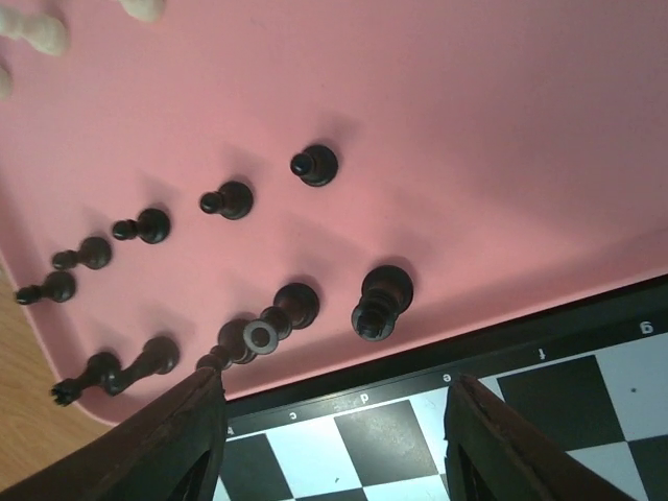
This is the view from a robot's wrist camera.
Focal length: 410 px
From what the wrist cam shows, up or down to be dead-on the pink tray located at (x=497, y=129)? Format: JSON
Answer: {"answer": "up"}
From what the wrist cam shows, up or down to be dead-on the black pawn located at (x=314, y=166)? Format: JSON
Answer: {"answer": "up"}
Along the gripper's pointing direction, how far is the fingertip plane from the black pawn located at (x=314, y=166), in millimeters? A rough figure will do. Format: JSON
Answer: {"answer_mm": 66}
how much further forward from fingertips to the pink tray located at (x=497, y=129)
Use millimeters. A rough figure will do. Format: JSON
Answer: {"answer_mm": 71}
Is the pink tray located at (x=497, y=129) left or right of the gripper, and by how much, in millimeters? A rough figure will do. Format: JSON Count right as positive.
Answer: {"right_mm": 53}
